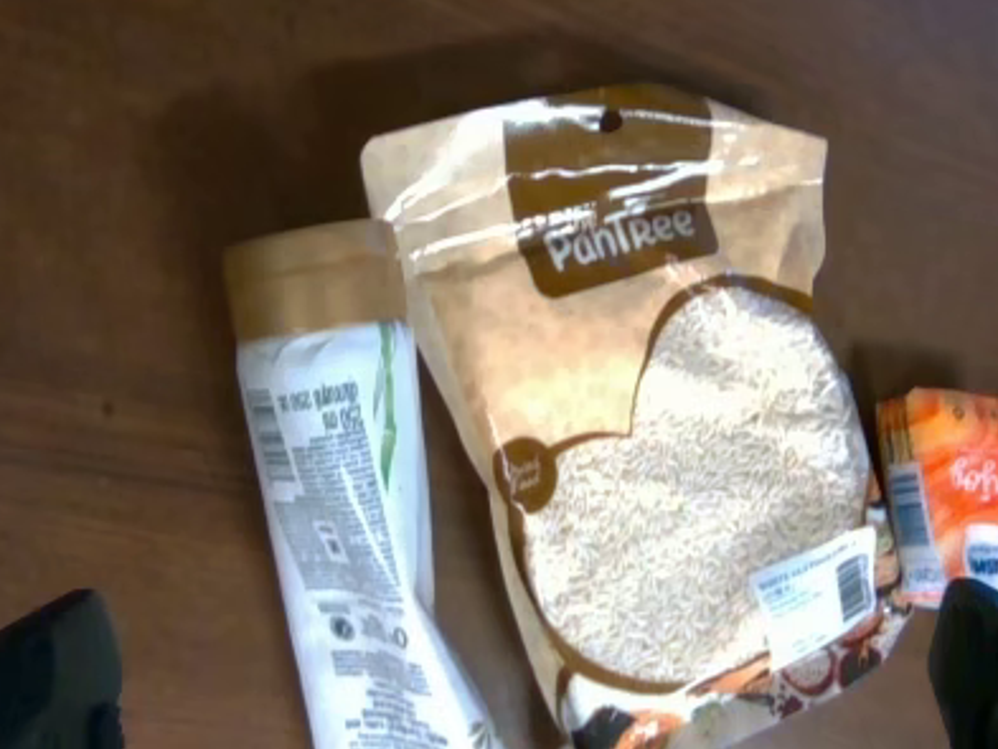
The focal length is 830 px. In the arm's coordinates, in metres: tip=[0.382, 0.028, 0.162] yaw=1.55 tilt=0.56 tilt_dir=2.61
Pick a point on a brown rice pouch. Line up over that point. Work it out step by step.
Brown rice pouch: at (605, 212)
Where the gripper would land: (384, 481)
Error right in the image ≈ 0.075 m
Error up in the image ≈ 0.081 m
Image right, in the arm's axes = (cos(yaw), sin(yaw)) = (cos(1.55), sin(1.55)) = (0.021, 1.000)
Image up, in the arm's axes = (-sin(yaw), cos(yaw)) = (-1.000, 0.021)
Move = error right × image right + error up × image up = 0.075 × (0.021, 1.000) + 0.081 × (-1.000, 0.021) = (-0.079, 0.077) m
New position = tip + move = (0.382, 0.028) + (-0.079, 0.077) = (0.303, 0.105) m
Length of the move = √((-0.079)² + 0.077²) = 0.110 m
Lined up before the move (within 0.02 m)? 0.110 ≥ 0.02, so no
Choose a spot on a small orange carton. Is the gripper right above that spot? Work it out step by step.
Small orange carton: at (953, 448)
Where the gripper would land: (384, 481)
Error right in the image ≈ 0.207 m
Error up in the image ≈ 0.001 m
Image right, in the arm's axes = (cos(yaw), sin(yaw)) = (cos(1.55), sin(1.55)) = (0.021, 1.000)
Image up, in the arm's axes = (-sin(yaw), cos(yaw)) = (-1.000, 0.021)
Move = error right × image right + error up × image up = 0.207 × (0.021, 1.000) + 0.001 × (-1.000, 0.021) = (0.003, 0.207) m
New position = tip + move = (0.382, 0.028) + (0.003, 0.207) = (0.385, 0.235) m
Length of the move = √(0.003² + 0.207²) = 0.207 m
Lined up (within 0.02 m)? 0.207 ≥ 0.02, so no
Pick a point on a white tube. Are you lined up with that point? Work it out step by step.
White tube: at (407, 740)
Where the gripper would land: (384, 481)
Error right in the image ≈ 0.010 m
Error up in the image ≈ -0.075 m
Image right, in the arm's axes = (cos(yaw), sin(yaw)) = (cos(1.55), sin(1.55)) = (0.021, 1.000)
Image up, in the arm's axes = (-sin(yaw), cos(yaw)) = (-1.000, 0.021)
Move = error right × image right + error up × image up = 0.010 × (0.021, 1.000) + (-0.075) × (-1.000, 0.021) = (0.075, 0.008) m
New position = tip + move = (0.382, 0.028) + (0.075, 0.008) = (0.457, 0.036) m
Length of the move = √(0.075² + 0.008²) = 0.075 m
Lined up (within 0.02 m)? 0.075 ≥ 0.02, so no
